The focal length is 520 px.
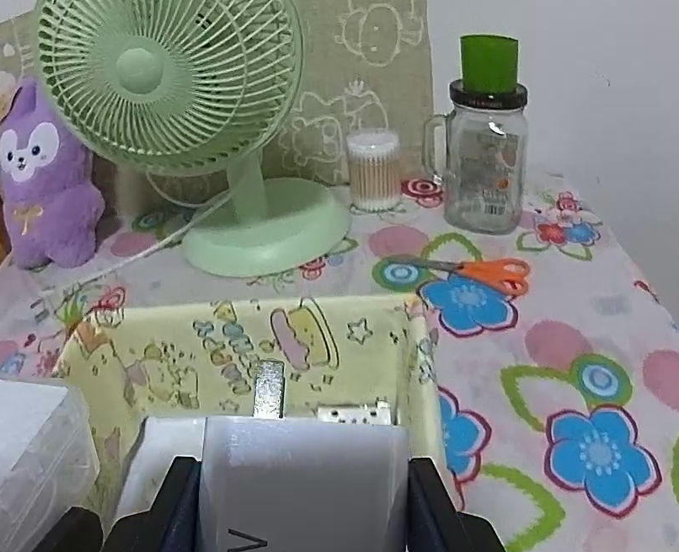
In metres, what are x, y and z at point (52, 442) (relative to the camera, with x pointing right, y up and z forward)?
(-0.069, -0.039, 0.107)

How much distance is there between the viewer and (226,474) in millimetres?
102

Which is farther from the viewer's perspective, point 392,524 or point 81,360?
point 81,360

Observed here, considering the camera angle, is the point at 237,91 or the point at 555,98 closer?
the point at 237,91

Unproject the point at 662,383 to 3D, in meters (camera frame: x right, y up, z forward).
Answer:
(0.240, -0.071, 0.324)

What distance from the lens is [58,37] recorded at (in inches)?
12.63

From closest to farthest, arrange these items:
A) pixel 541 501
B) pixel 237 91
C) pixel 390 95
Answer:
1. pixel 541 501
2. pixel 237 91
3. pixel 390 95

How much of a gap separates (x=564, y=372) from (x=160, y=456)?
0.284 m

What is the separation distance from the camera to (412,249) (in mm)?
485

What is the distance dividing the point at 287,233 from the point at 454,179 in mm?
166

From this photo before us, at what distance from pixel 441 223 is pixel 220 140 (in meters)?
0.244

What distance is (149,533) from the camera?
80 millimetres

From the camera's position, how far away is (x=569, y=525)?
0.815ft

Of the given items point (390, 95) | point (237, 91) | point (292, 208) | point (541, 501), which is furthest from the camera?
point (390, 95)

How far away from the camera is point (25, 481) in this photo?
94 millimetres

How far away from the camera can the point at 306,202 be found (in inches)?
20.91

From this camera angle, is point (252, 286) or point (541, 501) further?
point (252, 286)

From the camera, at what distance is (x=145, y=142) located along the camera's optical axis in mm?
368

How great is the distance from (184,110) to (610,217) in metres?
0.579

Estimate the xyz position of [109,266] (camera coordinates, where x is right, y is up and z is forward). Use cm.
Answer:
(-24.6, 1.4, 51.9)

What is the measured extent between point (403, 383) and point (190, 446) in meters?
0.144

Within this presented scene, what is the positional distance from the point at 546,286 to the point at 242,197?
29.3cm

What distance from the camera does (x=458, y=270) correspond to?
17.83 inches
